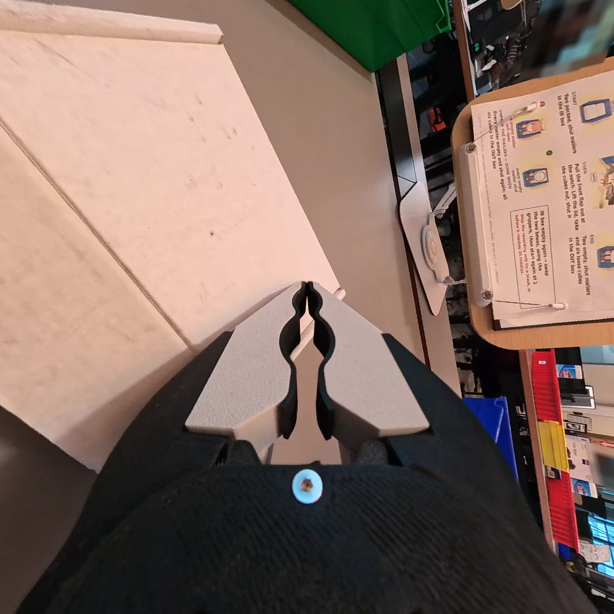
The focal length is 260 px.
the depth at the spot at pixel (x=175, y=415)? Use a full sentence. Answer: The spot at pixel (x=175, y=415) sits 6.6 cm from the camera.
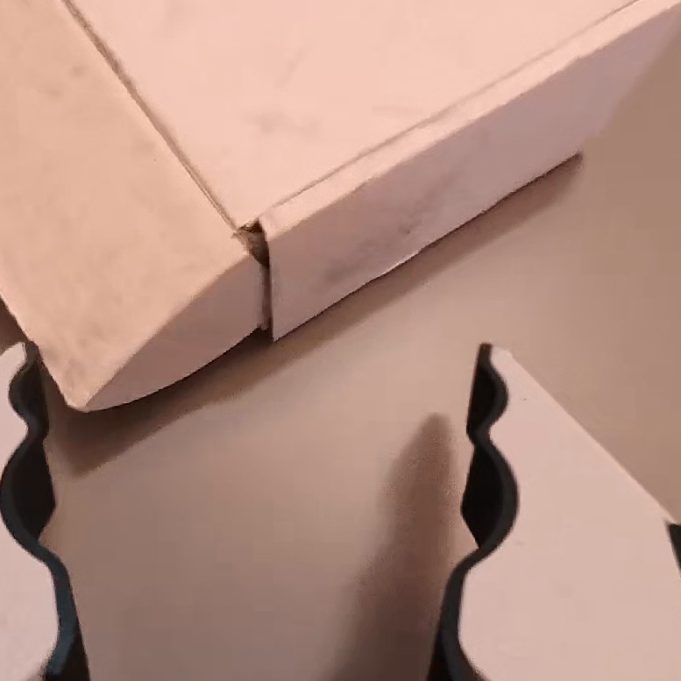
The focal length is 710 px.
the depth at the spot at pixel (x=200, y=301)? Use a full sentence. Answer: The spot at pixel (x=200, y=301) sits 13.6 cm from the camera.
